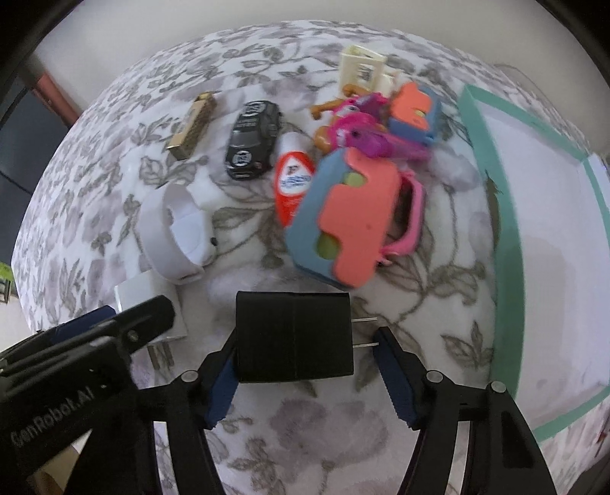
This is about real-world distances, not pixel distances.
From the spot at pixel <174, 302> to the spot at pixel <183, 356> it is 3.5 centimetres.
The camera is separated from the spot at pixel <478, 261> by 12.6 centimetres.
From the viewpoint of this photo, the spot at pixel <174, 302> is 13.2 centimetres away.
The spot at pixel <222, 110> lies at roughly 18.1 centimetres from the camera.
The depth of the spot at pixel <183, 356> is 12.7 centimetres.
